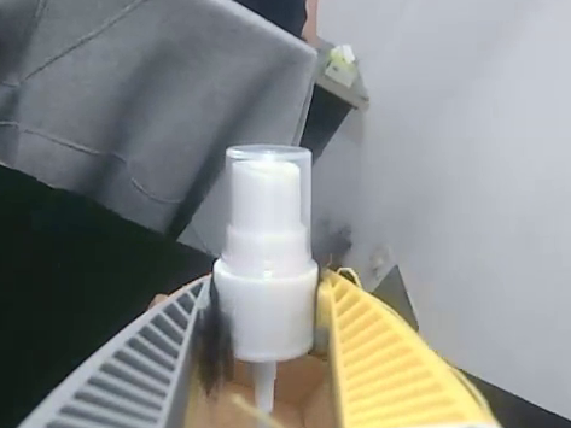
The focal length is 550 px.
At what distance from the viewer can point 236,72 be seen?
2.023 feet

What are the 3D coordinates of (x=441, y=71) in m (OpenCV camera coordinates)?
(0.544, -0.497, 1.891)

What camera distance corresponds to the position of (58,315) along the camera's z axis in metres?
0.406

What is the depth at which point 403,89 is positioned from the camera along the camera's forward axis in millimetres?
2080

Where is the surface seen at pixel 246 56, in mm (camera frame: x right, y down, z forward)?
(-43, -177, 607)

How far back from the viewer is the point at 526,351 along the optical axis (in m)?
1.070

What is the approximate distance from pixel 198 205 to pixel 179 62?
186mm

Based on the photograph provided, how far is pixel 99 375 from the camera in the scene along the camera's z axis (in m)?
0.093

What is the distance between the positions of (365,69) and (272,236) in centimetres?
231.4

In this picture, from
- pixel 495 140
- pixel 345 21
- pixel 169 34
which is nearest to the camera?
pixel 169 34

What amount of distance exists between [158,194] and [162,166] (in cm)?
4.0

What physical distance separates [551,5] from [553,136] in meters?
0.461

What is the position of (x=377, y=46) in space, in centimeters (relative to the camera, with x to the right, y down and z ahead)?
(39.7, -72.5, 233.6)

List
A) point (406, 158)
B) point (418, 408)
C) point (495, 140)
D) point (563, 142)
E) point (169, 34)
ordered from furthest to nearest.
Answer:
point (406, 158) > point (495, 140) > point (563, 142) > point (169, 34) > point (418, 408)

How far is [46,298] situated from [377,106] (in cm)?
181.6

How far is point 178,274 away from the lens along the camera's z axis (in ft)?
1.676

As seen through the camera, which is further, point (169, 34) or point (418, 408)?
point (169, 34)

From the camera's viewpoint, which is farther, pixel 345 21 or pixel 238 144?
pixel 345 21

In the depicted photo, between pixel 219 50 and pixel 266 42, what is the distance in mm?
54

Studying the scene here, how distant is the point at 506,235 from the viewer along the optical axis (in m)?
1.264

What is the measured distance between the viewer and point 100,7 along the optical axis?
0.583 m

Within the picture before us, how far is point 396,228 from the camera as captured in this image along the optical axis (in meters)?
1.796

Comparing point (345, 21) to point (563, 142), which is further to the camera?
point (345, 21)
